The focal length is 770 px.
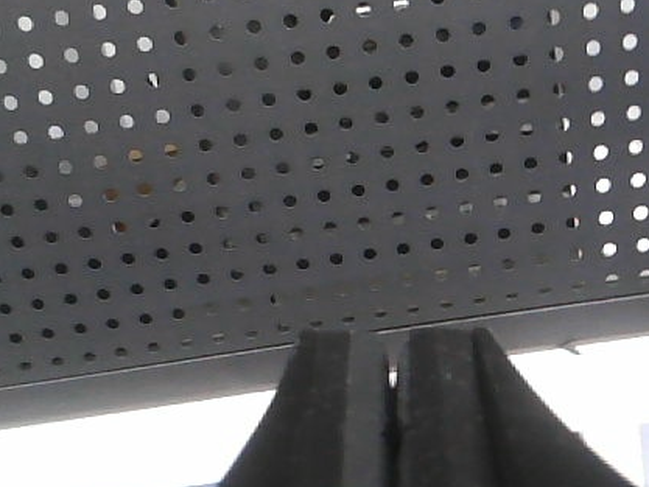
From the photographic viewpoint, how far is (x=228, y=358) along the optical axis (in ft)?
1.302

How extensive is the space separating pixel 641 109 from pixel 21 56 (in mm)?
277

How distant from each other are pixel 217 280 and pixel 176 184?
0.051m

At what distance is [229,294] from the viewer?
38.5 centimetres

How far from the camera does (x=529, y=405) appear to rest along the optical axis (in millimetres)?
89

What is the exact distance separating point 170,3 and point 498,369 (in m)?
0.287

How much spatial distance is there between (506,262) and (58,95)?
22.2cm

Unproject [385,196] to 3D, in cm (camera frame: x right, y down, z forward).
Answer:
(2.8, -2.2, 36.1)

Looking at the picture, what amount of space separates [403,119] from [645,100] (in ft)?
0.355

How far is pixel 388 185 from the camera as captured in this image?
14.24 inches

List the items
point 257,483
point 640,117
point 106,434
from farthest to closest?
point 106,434, point 640,117, point 257,483

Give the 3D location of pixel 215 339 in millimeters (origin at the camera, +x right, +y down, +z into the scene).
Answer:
(-53, 47, 395)

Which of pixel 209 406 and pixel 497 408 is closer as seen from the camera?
pixel 497 408

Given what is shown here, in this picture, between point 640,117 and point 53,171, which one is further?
point 53,171

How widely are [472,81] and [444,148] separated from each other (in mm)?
33

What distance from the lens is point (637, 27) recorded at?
1.053ft

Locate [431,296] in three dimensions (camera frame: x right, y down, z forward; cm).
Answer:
(5.2, 2.6, 37.7)

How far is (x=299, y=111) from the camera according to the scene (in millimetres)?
350

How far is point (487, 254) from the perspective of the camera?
367 mm

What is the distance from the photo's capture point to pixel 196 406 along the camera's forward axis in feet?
1.331

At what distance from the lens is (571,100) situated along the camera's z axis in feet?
1.098

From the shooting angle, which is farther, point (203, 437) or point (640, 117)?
point (203, 437)

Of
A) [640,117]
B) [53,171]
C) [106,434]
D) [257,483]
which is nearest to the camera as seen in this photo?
[257,483]
